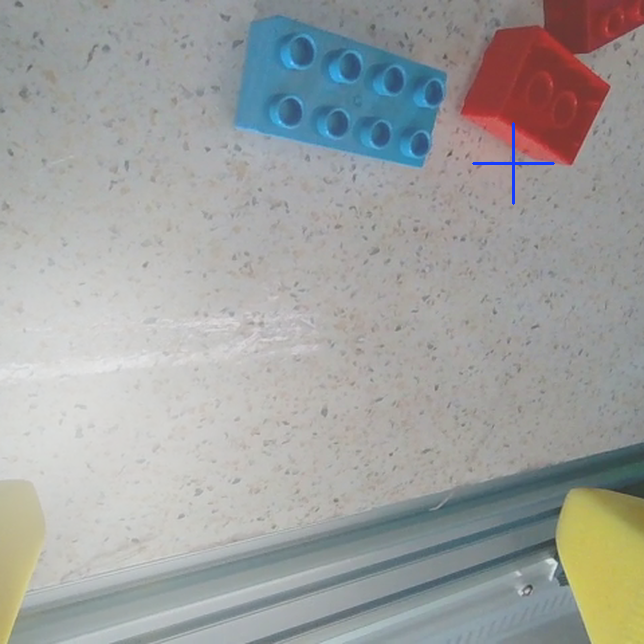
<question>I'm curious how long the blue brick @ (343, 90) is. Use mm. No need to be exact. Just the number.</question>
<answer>65</answer>
